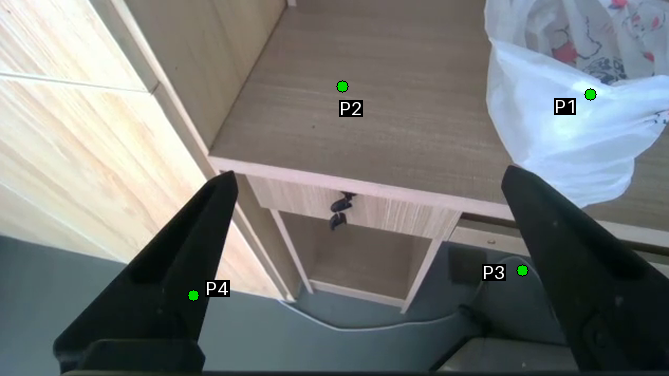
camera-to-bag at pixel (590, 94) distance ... 25.2 cm.
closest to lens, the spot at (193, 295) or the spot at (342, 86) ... The spot at (193, 295).
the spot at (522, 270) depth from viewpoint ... 96.2 cm.
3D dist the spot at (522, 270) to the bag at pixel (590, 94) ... 84.4 cm.
